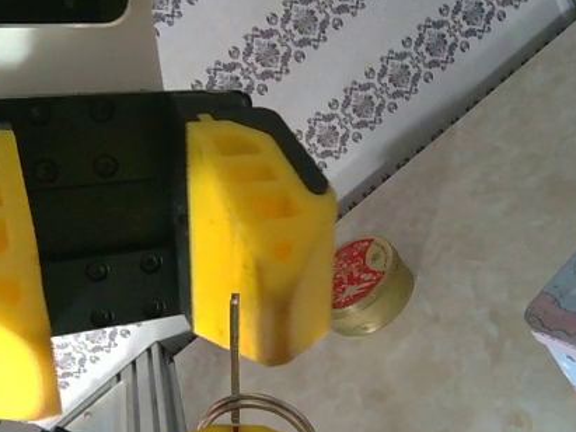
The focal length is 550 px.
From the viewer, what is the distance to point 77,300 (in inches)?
5.85

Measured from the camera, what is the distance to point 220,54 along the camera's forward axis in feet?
2.195

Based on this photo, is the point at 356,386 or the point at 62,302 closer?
the point at 62,302

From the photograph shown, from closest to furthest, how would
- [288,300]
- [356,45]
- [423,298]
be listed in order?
[288,300] < [423,298] < [356,45]

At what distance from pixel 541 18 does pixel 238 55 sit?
0.408 m

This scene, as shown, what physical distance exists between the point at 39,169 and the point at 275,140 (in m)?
0.062

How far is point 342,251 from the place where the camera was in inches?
22.66

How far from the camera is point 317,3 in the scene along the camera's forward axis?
68.3cm

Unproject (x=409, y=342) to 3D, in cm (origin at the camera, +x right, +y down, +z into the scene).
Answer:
(10.5, 11.0, 48.5)

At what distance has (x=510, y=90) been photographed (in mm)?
688

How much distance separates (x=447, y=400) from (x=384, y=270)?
133 mm

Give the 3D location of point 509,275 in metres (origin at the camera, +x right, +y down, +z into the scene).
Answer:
(0.183, 0.050, 0.477)

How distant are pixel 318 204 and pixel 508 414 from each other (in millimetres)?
333

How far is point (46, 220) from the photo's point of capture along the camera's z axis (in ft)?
0.466

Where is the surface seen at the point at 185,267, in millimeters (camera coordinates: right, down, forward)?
(-28, 14, 147)

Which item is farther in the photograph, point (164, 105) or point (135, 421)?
point (135, 421)

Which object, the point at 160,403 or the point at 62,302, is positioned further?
the point at 160,403

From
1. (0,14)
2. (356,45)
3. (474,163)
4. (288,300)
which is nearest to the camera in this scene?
(288,300)

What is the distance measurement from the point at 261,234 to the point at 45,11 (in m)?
0.078

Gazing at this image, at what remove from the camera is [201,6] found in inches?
25.38

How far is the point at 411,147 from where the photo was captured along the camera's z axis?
78.1cm

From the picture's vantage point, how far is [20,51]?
13.3 centimetres

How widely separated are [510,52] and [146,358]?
64.4 cm
